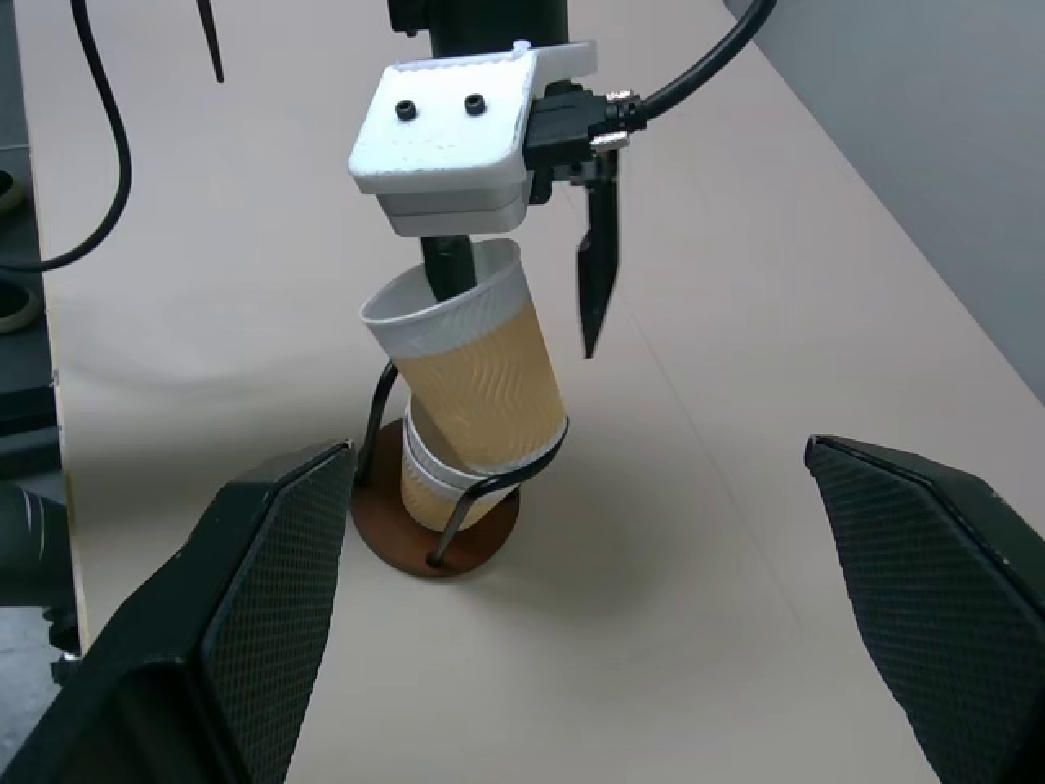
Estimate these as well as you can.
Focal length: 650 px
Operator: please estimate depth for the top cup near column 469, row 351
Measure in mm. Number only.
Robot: 256
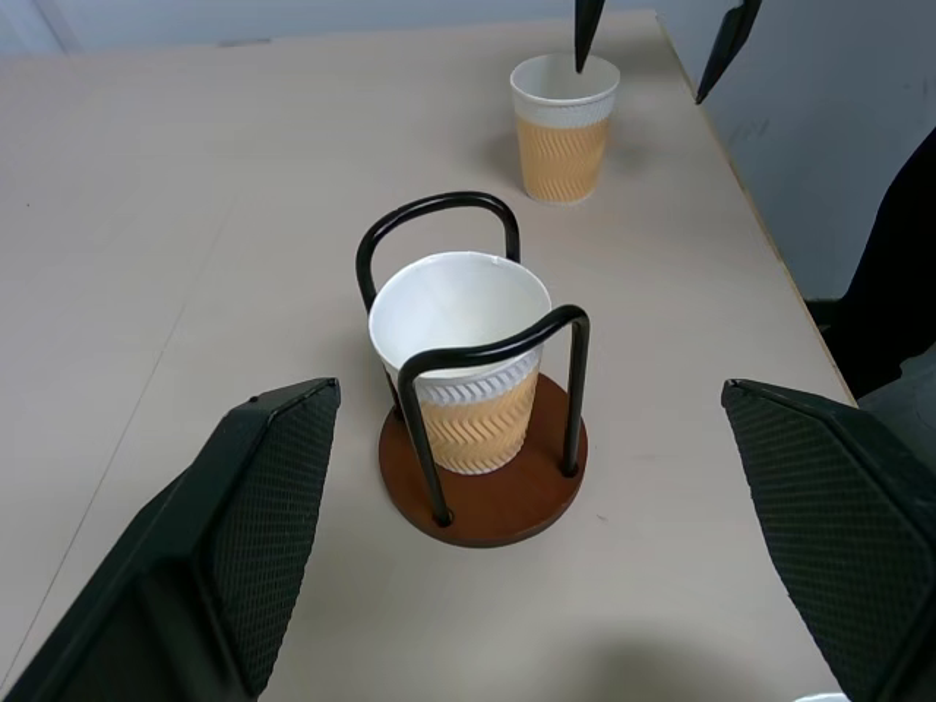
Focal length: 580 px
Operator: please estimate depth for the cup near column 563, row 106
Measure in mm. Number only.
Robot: 353
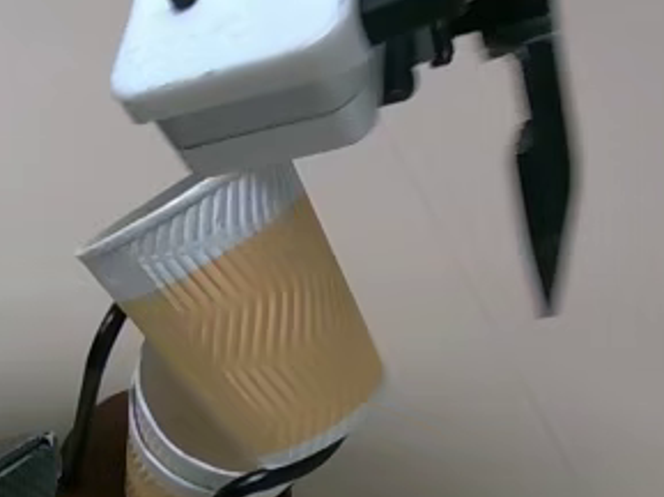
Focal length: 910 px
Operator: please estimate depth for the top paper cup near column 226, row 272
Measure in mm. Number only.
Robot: 230
